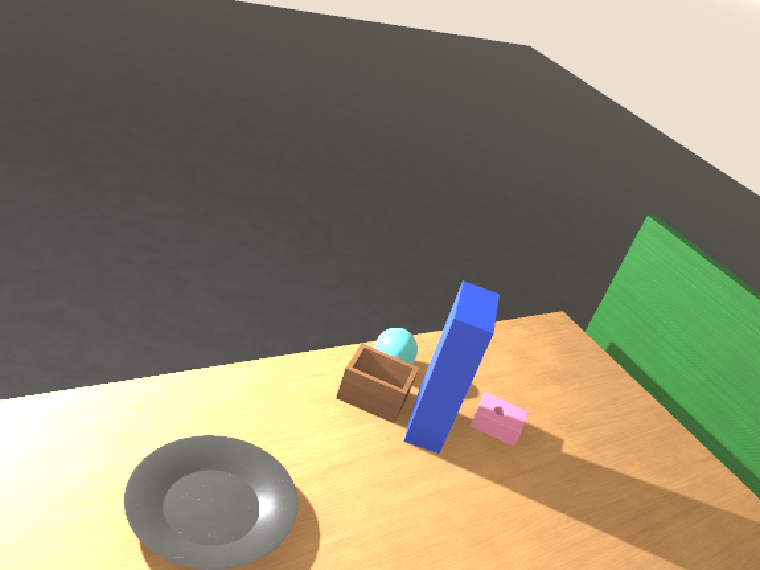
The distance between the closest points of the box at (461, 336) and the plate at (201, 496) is 161 mm.
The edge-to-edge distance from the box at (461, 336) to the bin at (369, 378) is 10 mm.
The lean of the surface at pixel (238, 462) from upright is 66°.
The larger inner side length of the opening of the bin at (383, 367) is 65 mm.
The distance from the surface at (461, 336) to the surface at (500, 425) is 185 mm.
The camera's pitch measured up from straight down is 58°.
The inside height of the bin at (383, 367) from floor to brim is 43 mm.
